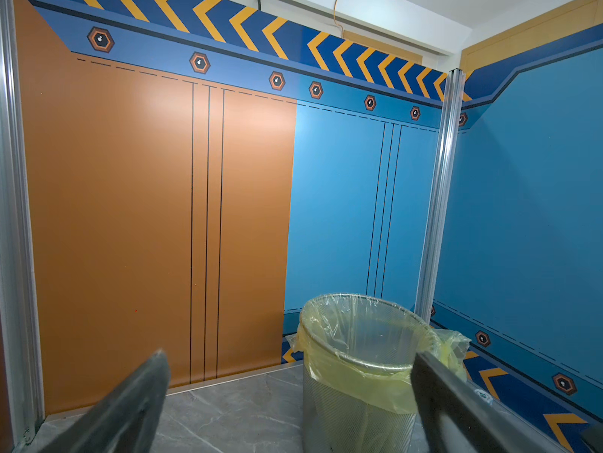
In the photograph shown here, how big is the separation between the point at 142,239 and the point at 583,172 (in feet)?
3.567

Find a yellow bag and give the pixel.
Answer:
(361, 352)

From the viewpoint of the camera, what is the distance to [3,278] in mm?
483

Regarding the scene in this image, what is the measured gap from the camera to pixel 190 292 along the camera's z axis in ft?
2.217

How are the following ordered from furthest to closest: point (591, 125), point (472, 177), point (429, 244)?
point (429, 244) > point (472, 177) > point (591, 125)

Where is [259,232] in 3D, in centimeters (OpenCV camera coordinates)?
(-12.3, 1.6, 72.9)

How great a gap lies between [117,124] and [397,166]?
82.7 centimetres

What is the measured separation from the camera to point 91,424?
61 mm

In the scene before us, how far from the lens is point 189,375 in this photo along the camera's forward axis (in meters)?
0.714

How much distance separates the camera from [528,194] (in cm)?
73.6

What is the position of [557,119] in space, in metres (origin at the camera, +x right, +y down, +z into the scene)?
(0.664, -0.262, 0.678)

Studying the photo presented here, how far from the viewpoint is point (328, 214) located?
81.4cm

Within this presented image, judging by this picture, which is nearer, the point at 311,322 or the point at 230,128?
the point at 311,322

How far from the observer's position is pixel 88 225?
1.825 feet

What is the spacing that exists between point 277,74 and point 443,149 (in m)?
0.648

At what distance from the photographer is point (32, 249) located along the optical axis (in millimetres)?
522

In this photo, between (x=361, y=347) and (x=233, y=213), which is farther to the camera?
(x=233, y=213)

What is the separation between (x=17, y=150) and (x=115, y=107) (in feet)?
0.642
